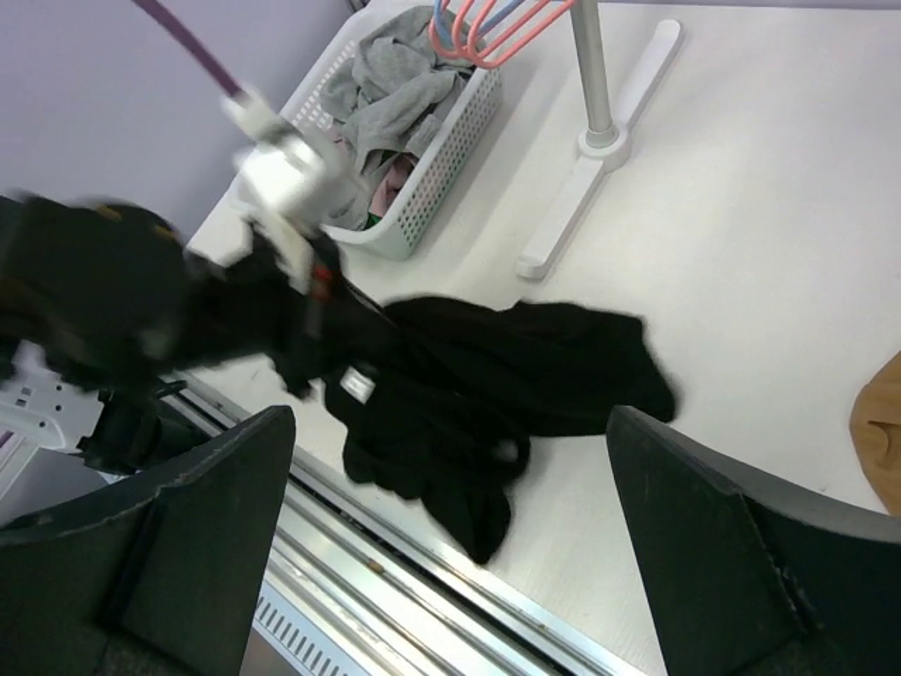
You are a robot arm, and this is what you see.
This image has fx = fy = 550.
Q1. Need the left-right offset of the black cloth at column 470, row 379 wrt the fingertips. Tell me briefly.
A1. Probably 1.5 cm to the right.

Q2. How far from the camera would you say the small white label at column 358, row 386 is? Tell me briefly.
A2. About 40.8 cm from the camera.

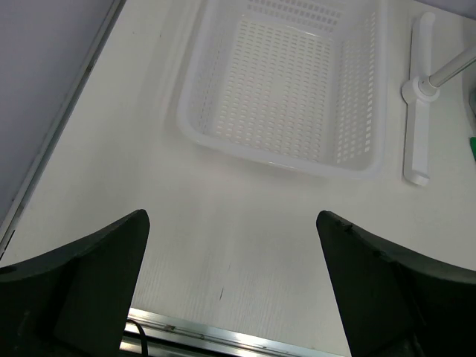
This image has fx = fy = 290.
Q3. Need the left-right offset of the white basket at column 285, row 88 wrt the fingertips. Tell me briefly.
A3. Probably 7.8 cm to the right.

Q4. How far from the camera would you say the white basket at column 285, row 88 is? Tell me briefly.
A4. About 49.2 cm from the camera.

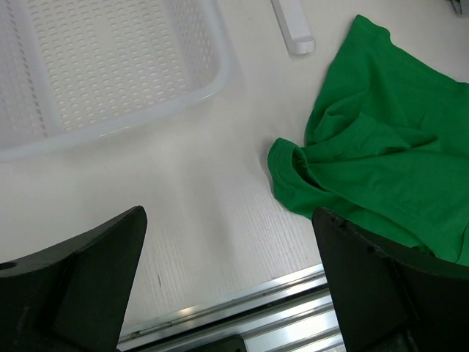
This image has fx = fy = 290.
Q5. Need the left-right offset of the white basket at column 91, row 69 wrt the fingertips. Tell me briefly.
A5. Probably 19.2 cm to the left.

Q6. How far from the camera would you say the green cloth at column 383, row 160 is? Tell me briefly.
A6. About 34.0 cm from the camera.

